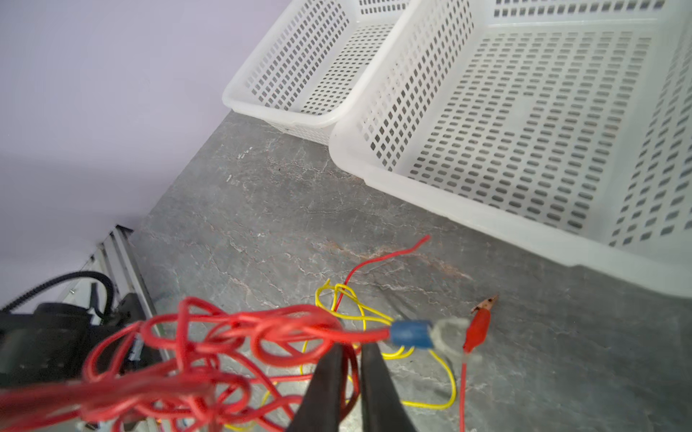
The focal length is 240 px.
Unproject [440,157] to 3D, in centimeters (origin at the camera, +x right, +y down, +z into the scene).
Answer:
(11.1, -5.7, 29.4)

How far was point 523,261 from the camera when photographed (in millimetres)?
224

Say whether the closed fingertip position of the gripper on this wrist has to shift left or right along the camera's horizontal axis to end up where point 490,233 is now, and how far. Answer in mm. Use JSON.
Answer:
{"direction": "right", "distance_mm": 89}

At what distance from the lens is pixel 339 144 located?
231 millimetres

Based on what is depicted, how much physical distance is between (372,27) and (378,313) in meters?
0.484

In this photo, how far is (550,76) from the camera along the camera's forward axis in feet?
0.926

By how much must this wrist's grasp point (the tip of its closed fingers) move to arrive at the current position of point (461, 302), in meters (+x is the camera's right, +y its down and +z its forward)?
(0.107, 0.034, 0.135)

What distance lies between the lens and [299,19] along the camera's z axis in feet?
1.413

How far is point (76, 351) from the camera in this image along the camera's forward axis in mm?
277

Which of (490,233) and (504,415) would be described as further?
(504,415)

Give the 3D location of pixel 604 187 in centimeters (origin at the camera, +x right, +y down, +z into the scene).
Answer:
(22.8, -1.7, 21.7)

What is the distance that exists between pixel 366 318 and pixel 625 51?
1.263 feet

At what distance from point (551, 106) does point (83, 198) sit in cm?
81.1

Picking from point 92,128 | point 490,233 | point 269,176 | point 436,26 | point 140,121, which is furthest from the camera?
point 140,121

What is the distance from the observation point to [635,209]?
0.181 m

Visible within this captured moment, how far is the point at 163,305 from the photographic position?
0.393 meters

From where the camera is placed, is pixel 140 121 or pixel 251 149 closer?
pixel 251 149

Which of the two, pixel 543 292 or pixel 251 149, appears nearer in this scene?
pixel 543 292

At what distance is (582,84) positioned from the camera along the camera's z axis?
0.863ft

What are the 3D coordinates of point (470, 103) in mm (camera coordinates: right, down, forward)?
(154, -124, 310)

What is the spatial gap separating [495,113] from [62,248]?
32.92 inches

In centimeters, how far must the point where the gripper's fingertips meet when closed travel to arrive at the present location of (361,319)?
17.5

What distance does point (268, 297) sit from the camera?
0.318 meters

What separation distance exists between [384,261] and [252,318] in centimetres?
20.3

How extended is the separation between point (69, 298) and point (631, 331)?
86.2cm

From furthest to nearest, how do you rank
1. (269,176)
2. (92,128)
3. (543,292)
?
1. (92,128)
2. (269,176)
3. (543,292)

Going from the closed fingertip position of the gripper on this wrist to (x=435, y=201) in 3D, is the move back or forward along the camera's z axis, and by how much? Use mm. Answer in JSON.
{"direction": "forward", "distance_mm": 76}
